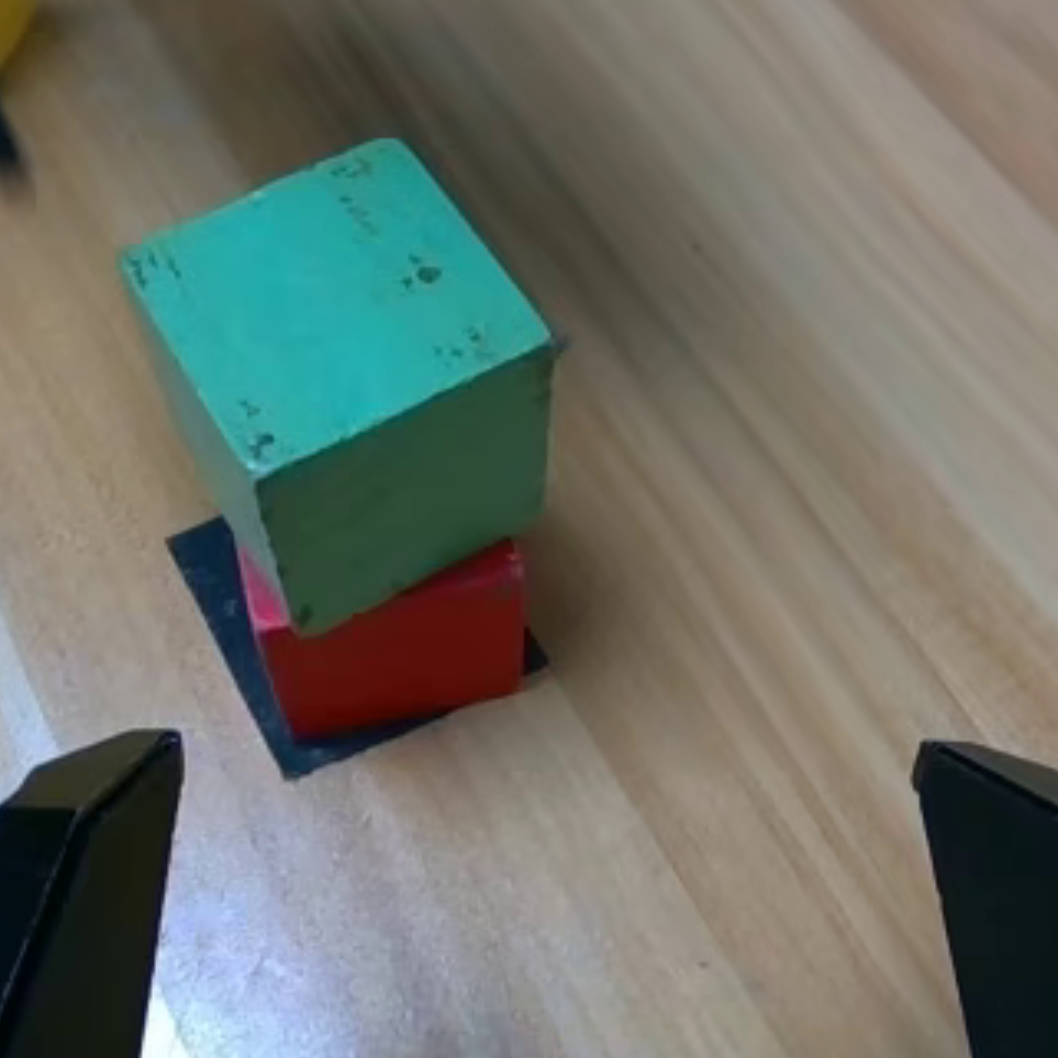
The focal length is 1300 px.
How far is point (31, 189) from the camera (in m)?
0.28
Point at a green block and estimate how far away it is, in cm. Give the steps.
Location: (351, 354)
Edge pixels: (268, 187), (453, 558)
Apparent span = sqrt((453 - 268)**2 + (558 - 187)**2) = 415 px
Real span ~ 5.7 cm
Distance = focal length * real span / apparent span = 1300 * 5.7 / 415 = 17.9 cm
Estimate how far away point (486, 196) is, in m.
0.28
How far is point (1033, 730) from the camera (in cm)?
22.6
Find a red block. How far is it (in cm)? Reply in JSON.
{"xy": [433, 650], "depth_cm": 20.8}
